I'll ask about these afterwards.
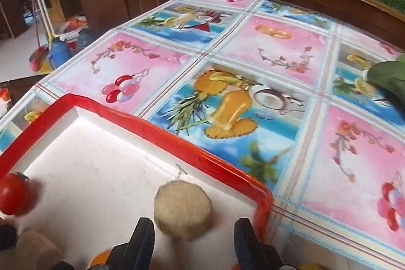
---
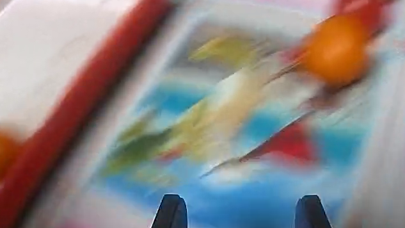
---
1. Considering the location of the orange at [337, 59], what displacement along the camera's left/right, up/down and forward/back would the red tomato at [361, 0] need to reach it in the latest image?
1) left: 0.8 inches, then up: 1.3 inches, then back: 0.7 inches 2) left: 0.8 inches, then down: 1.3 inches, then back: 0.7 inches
2
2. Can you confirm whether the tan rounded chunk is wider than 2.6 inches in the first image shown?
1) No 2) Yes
1
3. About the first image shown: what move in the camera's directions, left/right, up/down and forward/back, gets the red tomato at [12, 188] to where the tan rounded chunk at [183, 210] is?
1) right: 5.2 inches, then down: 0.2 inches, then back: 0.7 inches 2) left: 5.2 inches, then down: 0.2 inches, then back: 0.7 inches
1
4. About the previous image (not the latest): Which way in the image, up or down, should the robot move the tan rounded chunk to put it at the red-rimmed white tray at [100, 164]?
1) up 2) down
1
